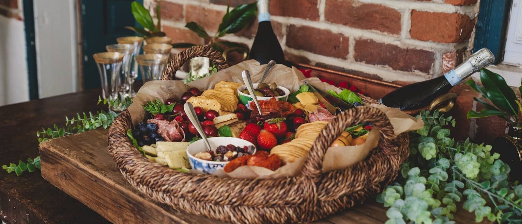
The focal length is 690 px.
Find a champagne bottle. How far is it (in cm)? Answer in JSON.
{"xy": [437, 83], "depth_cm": 141.4}
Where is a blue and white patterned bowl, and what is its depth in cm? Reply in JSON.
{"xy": [213, 145], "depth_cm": 117.1}
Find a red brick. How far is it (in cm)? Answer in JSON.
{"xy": [393, 56], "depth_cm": 151.3}
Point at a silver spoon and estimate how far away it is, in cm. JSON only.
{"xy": [195, 122], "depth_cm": 116.5}
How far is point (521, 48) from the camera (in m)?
1.409
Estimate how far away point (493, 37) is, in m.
1.428
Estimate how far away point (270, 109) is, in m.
1.262
